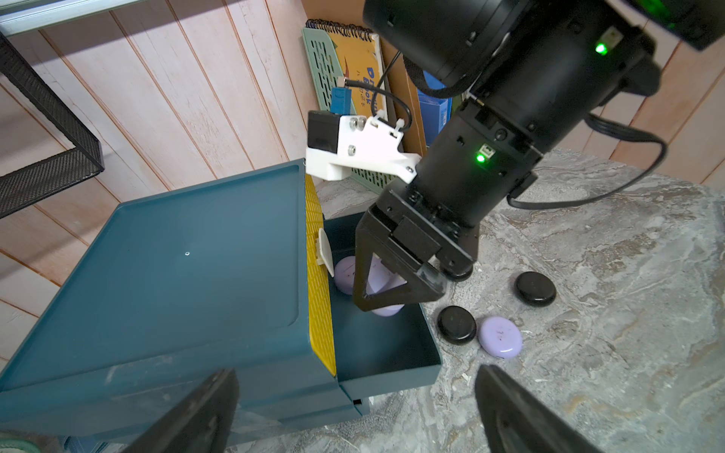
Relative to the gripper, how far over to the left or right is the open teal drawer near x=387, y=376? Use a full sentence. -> The left/right gap between the gripper fingers and the open teal drawer near x=387, y=376 measures 2.6 cm right.
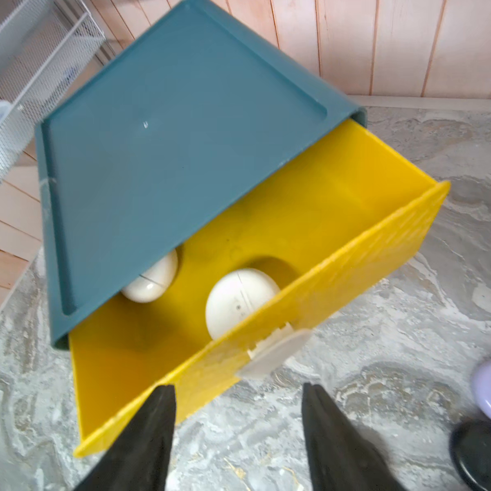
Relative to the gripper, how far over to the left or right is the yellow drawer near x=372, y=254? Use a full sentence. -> The left/right gap between the gripper fingers and the yellow drawer near x=372, y=254 measures 5.8 cm right.
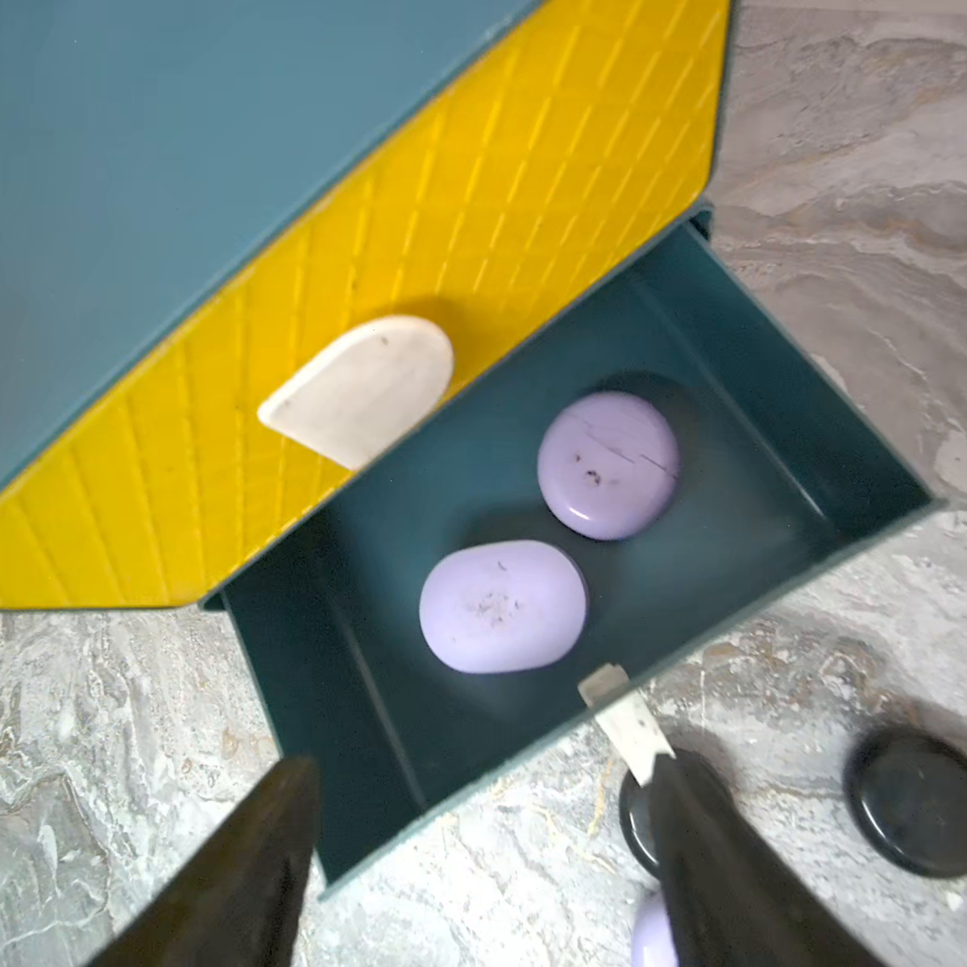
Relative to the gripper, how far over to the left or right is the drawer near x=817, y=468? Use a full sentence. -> The left/right gap between the gripper fingers and the drawer near x=817, y=468 measures 10.2 cm right.
